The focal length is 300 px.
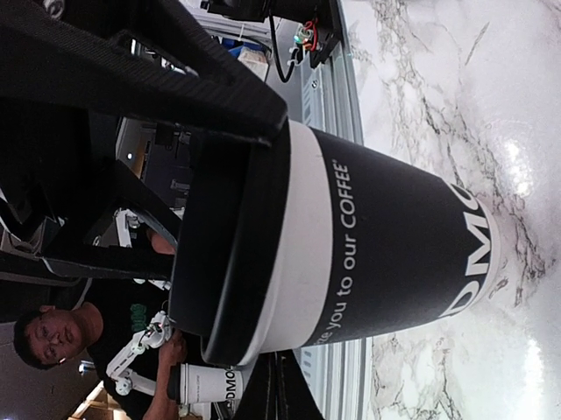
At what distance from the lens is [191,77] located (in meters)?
0.061

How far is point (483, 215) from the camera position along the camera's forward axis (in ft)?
0.339

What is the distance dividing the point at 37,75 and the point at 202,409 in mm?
1057

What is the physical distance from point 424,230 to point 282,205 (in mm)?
46

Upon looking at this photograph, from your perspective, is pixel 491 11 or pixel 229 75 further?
pixel 491 11

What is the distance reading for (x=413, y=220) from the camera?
80mm

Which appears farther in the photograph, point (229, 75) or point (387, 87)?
point (387, 87)

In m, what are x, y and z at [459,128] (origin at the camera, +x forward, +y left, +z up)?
(0.135, -0.098, 0.042)

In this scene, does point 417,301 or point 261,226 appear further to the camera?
point 417,301

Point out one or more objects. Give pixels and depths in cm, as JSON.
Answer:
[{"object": "black paper cup", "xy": [394, 254], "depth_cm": 7.6}]

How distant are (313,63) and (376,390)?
346 millimetres

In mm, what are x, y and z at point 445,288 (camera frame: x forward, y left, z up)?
(87, -57, -26)

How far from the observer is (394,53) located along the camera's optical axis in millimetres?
194

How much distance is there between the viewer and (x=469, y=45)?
125mm

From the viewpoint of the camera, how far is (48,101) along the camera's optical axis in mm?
48

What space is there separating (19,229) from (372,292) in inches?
5.68

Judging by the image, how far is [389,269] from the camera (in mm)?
75

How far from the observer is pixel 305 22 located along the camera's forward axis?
13.63 inches
